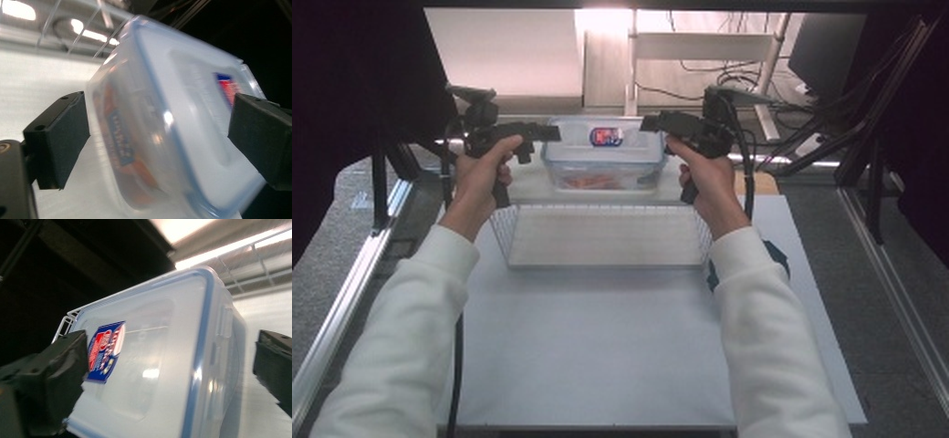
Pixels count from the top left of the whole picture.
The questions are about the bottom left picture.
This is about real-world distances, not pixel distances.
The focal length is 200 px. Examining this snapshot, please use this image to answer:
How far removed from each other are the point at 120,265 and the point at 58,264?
16.32 inches

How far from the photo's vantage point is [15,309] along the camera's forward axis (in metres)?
1.048

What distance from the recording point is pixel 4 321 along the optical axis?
101.0 cm

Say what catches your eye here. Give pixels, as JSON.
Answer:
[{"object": "box", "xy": [157, 356]}]

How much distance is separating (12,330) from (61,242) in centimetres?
59.5

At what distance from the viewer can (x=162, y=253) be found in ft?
4.150

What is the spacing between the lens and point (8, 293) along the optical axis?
103.4cm

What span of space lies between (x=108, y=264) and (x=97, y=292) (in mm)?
223

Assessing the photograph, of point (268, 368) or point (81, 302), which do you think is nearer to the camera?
point (268, 368)

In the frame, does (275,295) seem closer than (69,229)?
Yes

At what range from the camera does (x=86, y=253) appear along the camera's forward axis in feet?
4.341

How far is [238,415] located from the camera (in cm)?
30.6

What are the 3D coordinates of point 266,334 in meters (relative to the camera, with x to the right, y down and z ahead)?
(0.054, 0.003, 0.086)

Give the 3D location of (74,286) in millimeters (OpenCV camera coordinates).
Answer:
(-457, -272, 1286)

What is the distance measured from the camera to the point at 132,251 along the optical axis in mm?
1311

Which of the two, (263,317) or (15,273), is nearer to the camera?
(263,317)

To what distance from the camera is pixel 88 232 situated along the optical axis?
121.5 cm

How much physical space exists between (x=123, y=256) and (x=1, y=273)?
710mm
